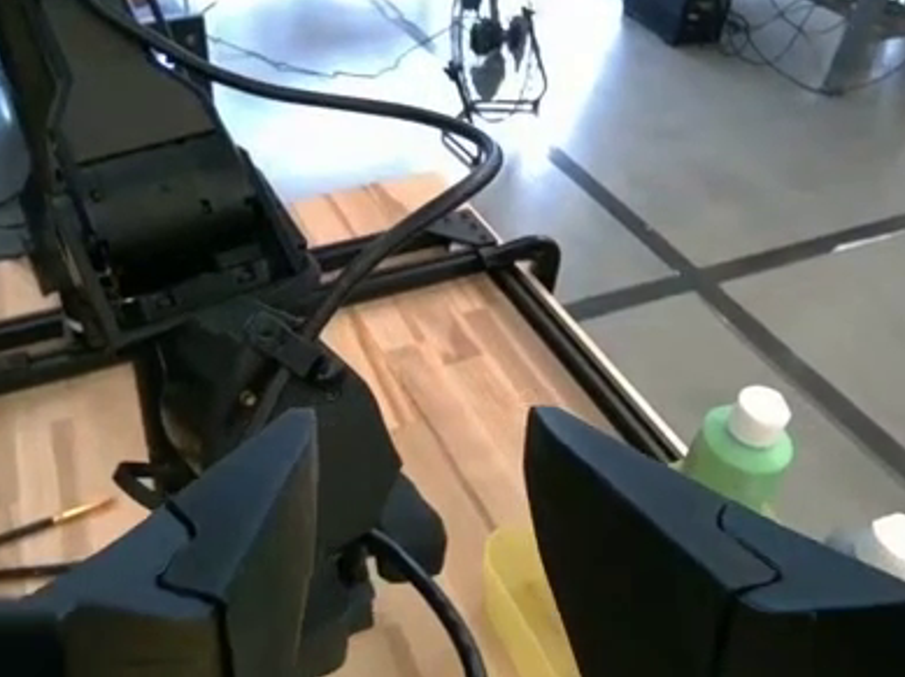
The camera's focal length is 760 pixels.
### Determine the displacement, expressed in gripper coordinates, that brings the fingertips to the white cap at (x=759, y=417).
202 millimeters to the right, 140 millimeters down, 268 millimeters forward.

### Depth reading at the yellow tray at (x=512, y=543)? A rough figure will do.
470 millimeters.

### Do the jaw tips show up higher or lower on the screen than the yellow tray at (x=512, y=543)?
Higher.

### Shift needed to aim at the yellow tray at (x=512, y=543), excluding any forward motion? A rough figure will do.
80 millimeters to the right, 243 millimeters down.

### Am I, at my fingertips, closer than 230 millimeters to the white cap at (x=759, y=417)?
No.

